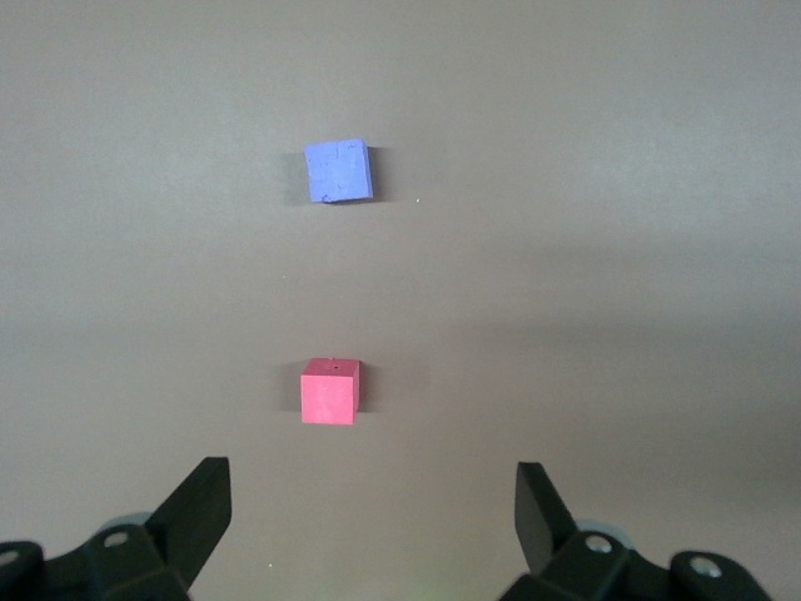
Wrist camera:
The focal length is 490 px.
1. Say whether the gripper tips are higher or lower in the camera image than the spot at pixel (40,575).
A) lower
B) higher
B)
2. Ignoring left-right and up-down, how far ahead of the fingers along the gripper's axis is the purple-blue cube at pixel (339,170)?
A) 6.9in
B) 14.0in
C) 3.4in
B)
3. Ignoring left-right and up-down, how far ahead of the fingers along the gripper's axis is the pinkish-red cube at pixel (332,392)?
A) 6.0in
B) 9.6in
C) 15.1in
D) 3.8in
C)
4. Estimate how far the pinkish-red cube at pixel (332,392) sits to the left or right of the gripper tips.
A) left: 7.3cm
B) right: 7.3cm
A)
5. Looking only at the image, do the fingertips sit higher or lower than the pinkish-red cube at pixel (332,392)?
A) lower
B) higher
A)
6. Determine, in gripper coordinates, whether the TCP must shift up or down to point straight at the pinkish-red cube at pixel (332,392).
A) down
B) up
A)
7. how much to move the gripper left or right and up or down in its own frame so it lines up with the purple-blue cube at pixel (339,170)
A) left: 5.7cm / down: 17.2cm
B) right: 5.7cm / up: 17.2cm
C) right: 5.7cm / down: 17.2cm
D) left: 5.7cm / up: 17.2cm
D)
